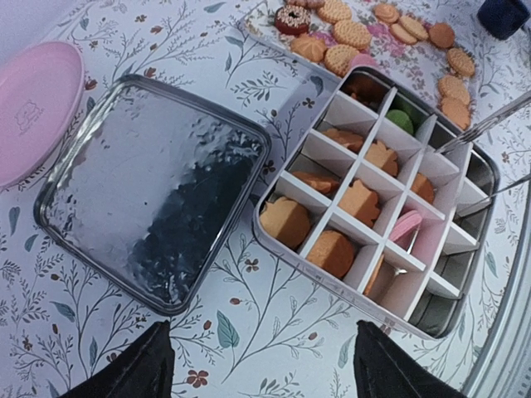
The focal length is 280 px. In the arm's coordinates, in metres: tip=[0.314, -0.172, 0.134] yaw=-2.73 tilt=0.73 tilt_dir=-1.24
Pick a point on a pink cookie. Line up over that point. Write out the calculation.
Pink cookie: at (408, 223)
Going straight down, the gripper lands at: (253, 303)
Gap right in the picture ≈ 0.118 m
Gap up in the picture ≈ 0.059 m
Picture right, in the arm's axes = (cos(yaw), sin(yaw)) = (cos(-2.73), sin(-2.73)) = (-0.916, -0.400)
Picture up, in the arm's axes = (-sin(yaw), cos(yaw)) = (0.400, -0.916)
Move = gap right × picture right + gap up × picture up = 0.118 × (-0.916, -0.400) + 0.059 × (0.400, -0.916) = (-0.084, -0.101) m
Target = tip + move = (0.314, -0.172) + (-0.084, -0.101) = (0.230, -0.273) m
Distance to move = √((-0.084)² + (-0.101)²) = 0.131 m
Lined up before moving (within 0.02 m)? 0.131 ≥ 0.02, so no
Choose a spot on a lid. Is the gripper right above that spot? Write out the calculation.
Lid: at (144, 196)
Going straight down, the gripper lands at: (253, 303)
Gap right in the picture ≈ -0.097 m
Gap up in the picture ≈ 0.088 m
Picture right, in the arm's axes = (cos(yaw), sin(yaw)) = (cos(-2.73), sin(-2.73)) = (-0.916, -0.400)
Picture up, in the arm's axes = (-sin(yaw), cos(yaw)) = (0.400, -0.916)
Move = gap right × picture right + gap up × picture up = -0.097 × (-0.916, -0.400) + 0.088 × (0.400, -0.916) = (0.124, -0.042) m
Target = tip + move = (0.314, -0.172) + (0.124, -0.042) = (0.438, -0.214) m
Distance to move = √(0.124² + (-0.042)²) = 0.131 m
Lined up (within 0.02 m)? 0.131 ≥ 0.02, so no
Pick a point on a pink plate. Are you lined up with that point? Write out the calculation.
Pink plate: at (41, 82)
Going straight down, the gripper lands at: (253, 303)
Gap right in the picture ≈ -0.271 m
Gap up in the picture ≈ 0.233 m
Picture right, in the arm's axes = (cos(yaw), sin(yaw)) = (cos(-2.73), sin(-2.73)) = (-0.916, -0.400)
Picture up, in the arm's axes = (-sin(yaw), cos(yaw)) = (0.400, -0.916)
Move = gap right × picture right + gap up × picture up = -0.271 × (-0.916, -0.400) + 0.233 × (0.400, -0.916) = (0.341, -0.105) m
Target = tip + move = (0.314, -0.172) + (0.341, -0.105) = (0.655, -0.277) m
Distance to move = √(0.341² + (-0.105)²) = 0.357 m
Lined up (within 0.02 m)? 0.357 ≥ 0.02, so no
